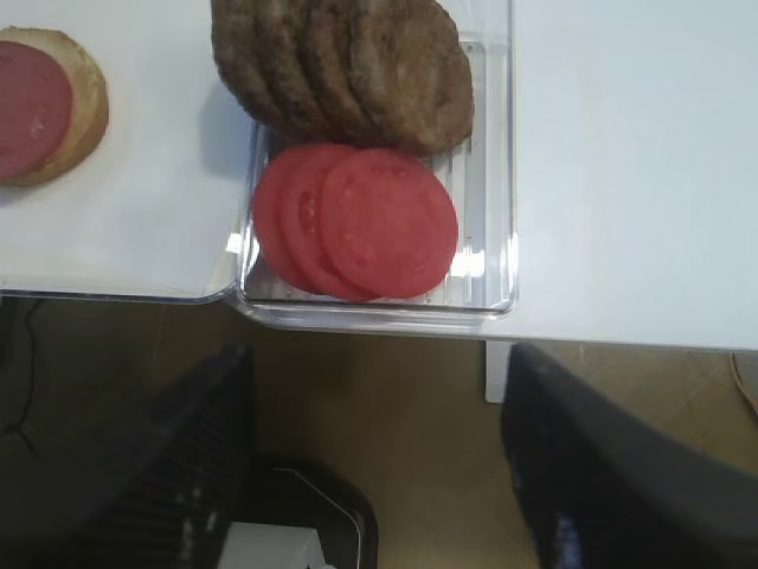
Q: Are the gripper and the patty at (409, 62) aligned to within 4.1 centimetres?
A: No
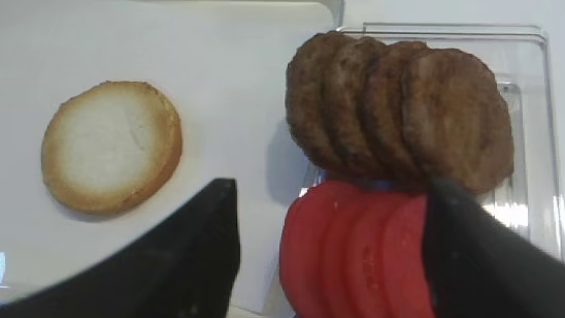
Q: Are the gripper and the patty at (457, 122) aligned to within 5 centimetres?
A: No
